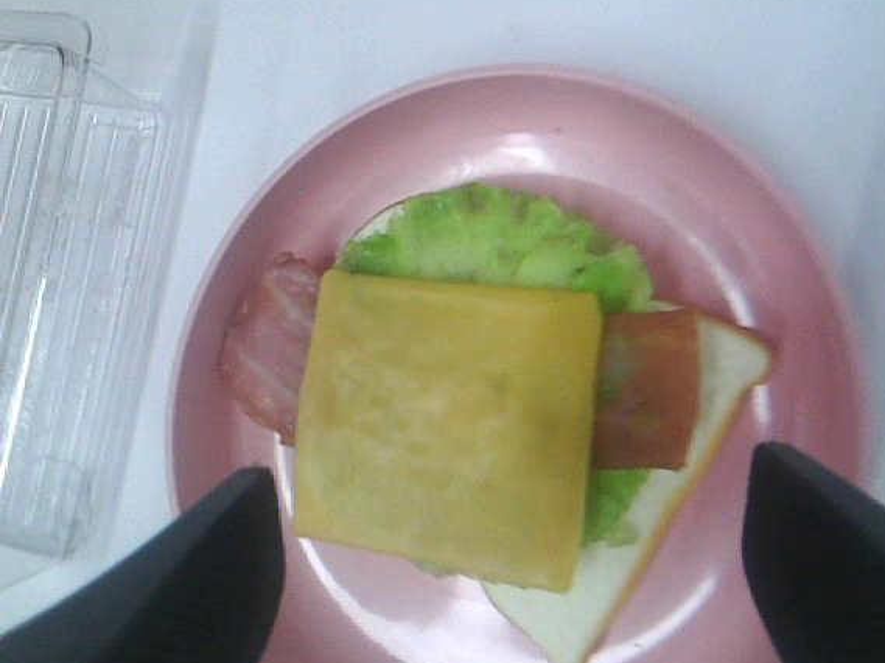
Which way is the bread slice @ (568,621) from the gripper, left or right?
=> right
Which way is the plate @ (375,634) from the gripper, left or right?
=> left
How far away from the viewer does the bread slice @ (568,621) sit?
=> approximately 8.7 inches
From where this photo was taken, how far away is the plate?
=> approximately 9.9 inches
